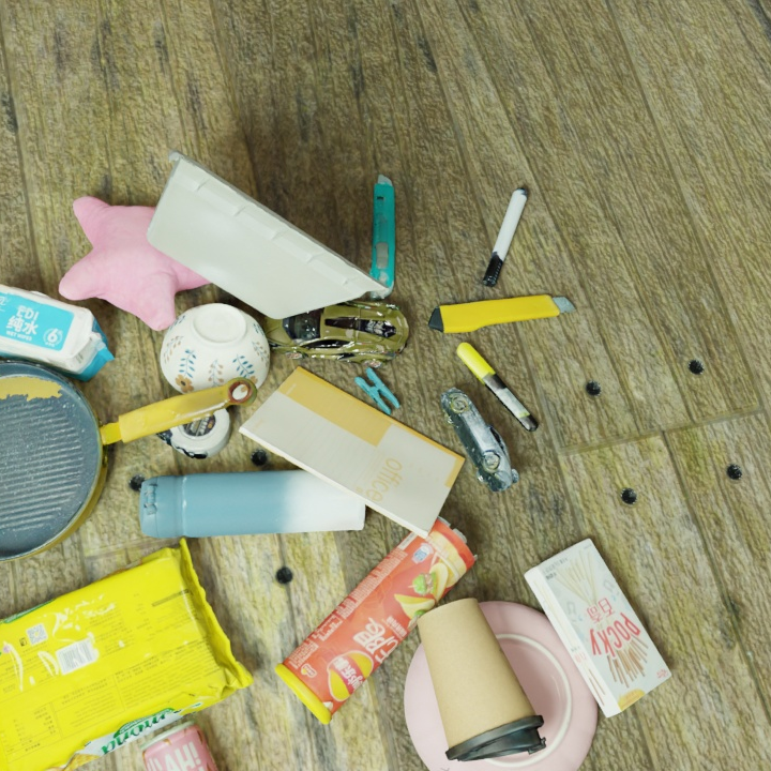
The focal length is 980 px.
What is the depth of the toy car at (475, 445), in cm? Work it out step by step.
Edges: (453, 387), (506, 489)
True size across the view ≈ 12.0 cm
Size in the image = √((506 - 453)² + (489 - 387)²) = 115 px
Depth = focal length × true size / size in the image = 980 × 12.0 / 115 = 102.3 cm
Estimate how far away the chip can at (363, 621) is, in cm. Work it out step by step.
Edges: (298, 698), (462, 534)
True size across the view ≈ 22.4 cm
Size in the image = √((462 - 298)² + (698 - 534)²) = 232 px
Depth = focal length × true size / size in the image = 980 × 22.4 / 232 = 94.6 cm
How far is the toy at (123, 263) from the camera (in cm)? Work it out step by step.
Edges: (78, 260), (207, 283)
True size across the view ≈ 13.7 cm
Size in the image = √((207 - 78)² + (283 - 260)²) = 131 px
Depth = focal length × true size / size in the image = 980 × 13.7 / 131 = 102.5 cm
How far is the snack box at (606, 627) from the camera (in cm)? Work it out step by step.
Edges: (556, 554), (640, 698)
True size across the view ≈ 16.5 cm
Size in the image = √((640 - 556)² + (698 - 554)²) = 167 px
Depth = focal length × true size / size in the image = 980 × 16.5 / 167 = 96.8 cm
